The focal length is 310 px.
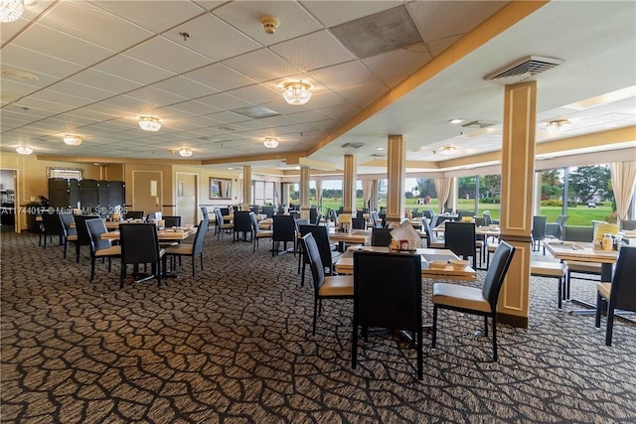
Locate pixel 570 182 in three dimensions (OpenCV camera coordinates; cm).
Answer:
(725, -85, 881)

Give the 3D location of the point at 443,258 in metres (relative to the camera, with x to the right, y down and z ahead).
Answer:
(1.31, 0.49, 3.21)

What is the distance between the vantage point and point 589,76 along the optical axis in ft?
10.1

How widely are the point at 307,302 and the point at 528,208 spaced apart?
8.88ft

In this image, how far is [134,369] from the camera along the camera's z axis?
2.35m

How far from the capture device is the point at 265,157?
10547 mm

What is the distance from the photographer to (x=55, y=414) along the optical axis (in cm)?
187

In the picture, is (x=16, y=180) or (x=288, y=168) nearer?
(x=16, y=180)

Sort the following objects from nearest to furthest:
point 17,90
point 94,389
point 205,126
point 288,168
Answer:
point 94,389, point 17,90, point 205,126, point 288,168

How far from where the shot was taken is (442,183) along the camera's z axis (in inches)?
537

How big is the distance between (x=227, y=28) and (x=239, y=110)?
2608 mm

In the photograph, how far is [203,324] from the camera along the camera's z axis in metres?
3.19

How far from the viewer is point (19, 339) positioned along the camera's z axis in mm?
2799

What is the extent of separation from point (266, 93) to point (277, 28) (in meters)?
1.73

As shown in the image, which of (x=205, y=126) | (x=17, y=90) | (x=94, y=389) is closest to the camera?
(x=94, y=389)

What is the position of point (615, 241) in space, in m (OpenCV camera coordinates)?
(3.60, 0.36, 3.72)

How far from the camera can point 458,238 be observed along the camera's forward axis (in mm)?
5305

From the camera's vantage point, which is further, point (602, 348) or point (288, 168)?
point (288, 168)

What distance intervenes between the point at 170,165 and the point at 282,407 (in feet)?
40.5

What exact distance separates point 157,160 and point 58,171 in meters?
3.52

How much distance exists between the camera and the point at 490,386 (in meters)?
2.19

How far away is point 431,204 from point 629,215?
750cm

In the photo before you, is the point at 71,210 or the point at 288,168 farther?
the point at 288,168
